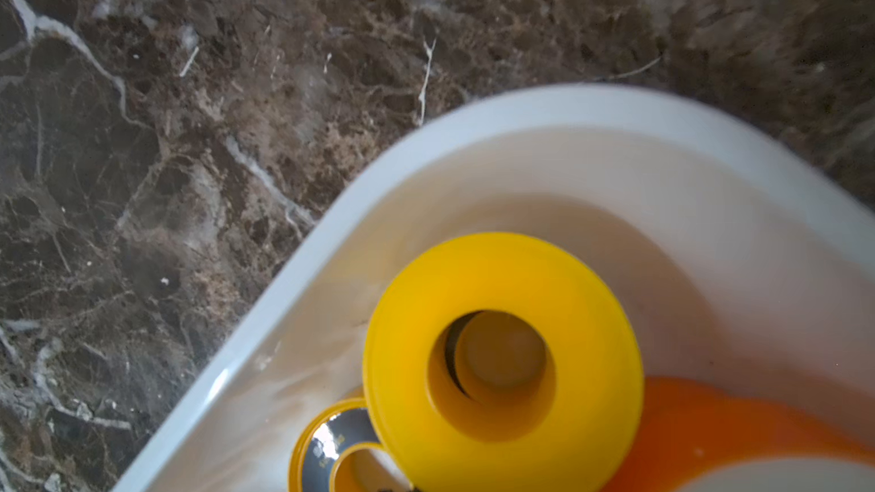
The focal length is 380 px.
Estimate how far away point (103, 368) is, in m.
0.166
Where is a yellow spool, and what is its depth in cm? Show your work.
Position in the image: (508, 454)
Opposite edges: (393, 458), (613, 295)
Size in the image = sqrt((613 - 393)**2 + (458 - 295)**2) = 274 px
Real size ~ 5.6 cm
Depth = focal length * real size / size in the image = 380 * 5.6 / 274 = 7.8 cm
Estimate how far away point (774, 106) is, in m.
0.107
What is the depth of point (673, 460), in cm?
7.3
